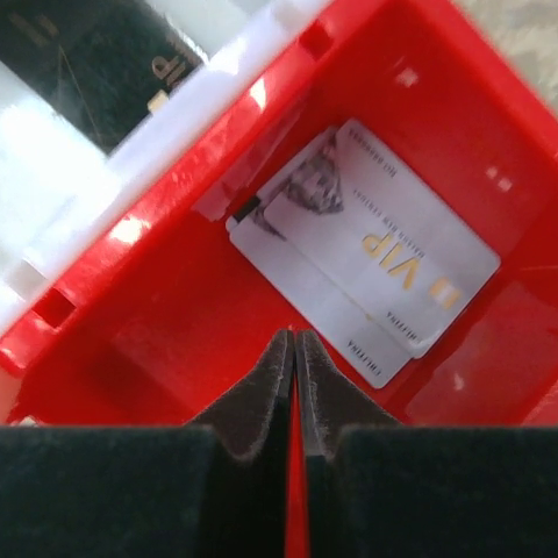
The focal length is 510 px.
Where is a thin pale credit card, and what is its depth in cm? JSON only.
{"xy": [360, 215], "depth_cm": 20.4}
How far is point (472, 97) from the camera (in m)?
0.144
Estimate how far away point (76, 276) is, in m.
0.119
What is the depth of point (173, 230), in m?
0.134
